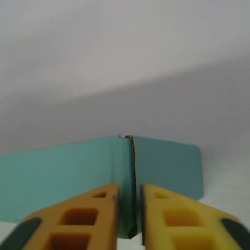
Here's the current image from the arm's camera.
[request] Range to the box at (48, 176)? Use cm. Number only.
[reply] 13.0
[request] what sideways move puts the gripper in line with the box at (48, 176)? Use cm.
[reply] 4.8 left
